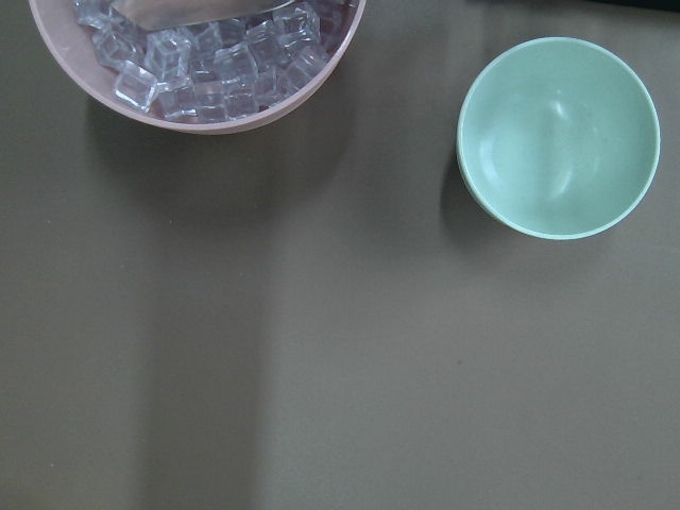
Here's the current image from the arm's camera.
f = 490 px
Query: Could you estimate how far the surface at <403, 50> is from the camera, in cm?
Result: 38.0cm
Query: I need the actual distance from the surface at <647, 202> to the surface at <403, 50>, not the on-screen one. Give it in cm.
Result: 22.4cm
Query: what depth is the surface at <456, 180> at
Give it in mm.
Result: 378mm
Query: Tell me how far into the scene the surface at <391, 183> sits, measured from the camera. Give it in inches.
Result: 14.8in
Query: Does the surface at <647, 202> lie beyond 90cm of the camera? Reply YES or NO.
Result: NO
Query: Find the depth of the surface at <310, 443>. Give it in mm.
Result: 370mm
